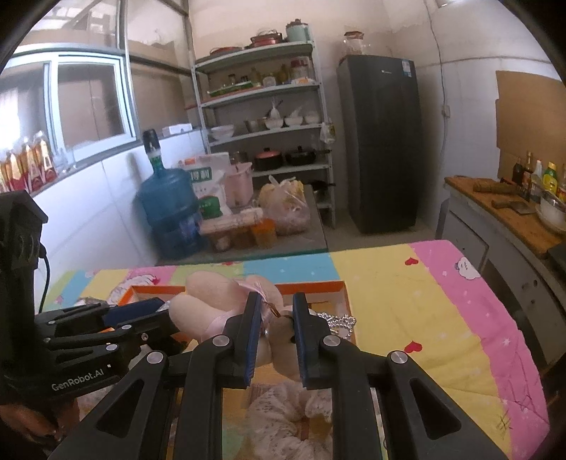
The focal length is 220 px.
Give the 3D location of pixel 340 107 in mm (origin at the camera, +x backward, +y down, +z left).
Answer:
(-1646, -1220, -557)

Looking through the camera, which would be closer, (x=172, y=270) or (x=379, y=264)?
(x=379, y=264)

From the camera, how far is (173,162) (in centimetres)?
116.3

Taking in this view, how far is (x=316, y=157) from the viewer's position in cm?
172.7

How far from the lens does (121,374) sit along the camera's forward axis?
7.2cm

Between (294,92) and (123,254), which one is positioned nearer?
(123,254)

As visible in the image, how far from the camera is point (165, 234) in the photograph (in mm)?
890

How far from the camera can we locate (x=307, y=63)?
56.90 inches

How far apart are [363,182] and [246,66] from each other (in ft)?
4.86

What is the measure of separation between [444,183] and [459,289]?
0.77 meters

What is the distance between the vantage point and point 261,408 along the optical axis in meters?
0.13

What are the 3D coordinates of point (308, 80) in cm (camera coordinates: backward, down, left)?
(-136.2, -127.3, -23.4)

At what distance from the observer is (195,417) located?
0.04 m

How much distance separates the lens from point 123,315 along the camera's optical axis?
138 millimetres

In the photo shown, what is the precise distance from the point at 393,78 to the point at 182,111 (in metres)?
1.73

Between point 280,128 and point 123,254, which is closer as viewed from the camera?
point 123,254

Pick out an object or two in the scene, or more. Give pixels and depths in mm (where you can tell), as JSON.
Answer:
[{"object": "chopping board", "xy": [500, 213]}, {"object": "fridge", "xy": [382, 141], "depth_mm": 1350}, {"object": "quilt", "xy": [442, 318], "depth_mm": 178}, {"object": "box", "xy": [311, 287], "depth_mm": 229}, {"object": "lacy white cloth", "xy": [279, 414], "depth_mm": 122}, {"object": "pink plush toy", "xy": [212, 297], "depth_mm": 123}]

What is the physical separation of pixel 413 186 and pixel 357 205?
1.716ft
